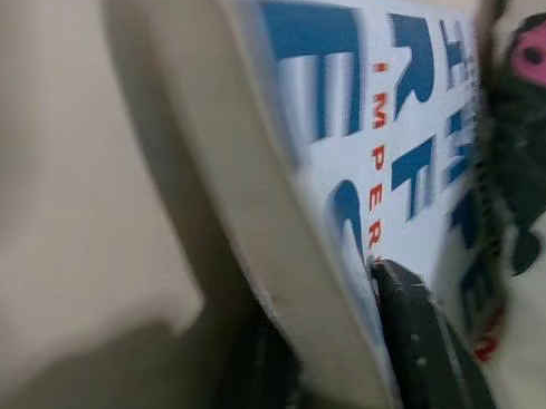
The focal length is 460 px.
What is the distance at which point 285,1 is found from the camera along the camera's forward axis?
66 millimetres

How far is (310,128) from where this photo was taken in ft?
0.23

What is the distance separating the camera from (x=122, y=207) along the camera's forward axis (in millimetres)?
75

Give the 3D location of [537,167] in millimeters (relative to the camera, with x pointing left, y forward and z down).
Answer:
(-106, 174, -15)

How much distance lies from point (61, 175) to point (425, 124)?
0.10 m

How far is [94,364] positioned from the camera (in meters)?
0.07

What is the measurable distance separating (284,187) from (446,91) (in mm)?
109

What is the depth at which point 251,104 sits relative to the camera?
0.06m

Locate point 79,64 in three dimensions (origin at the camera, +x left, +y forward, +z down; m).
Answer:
(0.029, 0.069, -0.021)

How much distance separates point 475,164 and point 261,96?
5.41 inches

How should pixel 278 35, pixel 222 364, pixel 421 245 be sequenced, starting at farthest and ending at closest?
pixel 421 245 > pixel 222 364 > pixel 278 35

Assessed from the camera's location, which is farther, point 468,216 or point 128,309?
point 468,216

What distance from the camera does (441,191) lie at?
0.475 ft

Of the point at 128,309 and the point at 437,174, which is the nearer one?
the point at 128,309

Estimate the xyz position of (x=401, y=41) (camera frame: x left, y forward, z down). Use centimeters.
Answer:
(-3.1, 10.8, -4.0)

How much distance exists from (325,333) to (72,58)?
0.184ft

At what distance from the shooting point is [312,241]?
0.218 ft

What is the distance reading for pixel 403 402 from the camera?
0.223ft

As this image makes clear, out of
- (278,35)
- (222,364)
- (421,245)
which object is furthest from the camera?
(421,245)

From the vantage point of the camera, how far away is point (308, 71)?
7.0 centimetres

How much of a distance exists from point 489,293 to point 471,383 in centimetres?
12.2

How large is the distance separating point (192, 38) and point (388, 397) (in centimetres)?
6.1

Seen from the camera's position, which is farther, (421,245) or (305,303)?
(421,245)
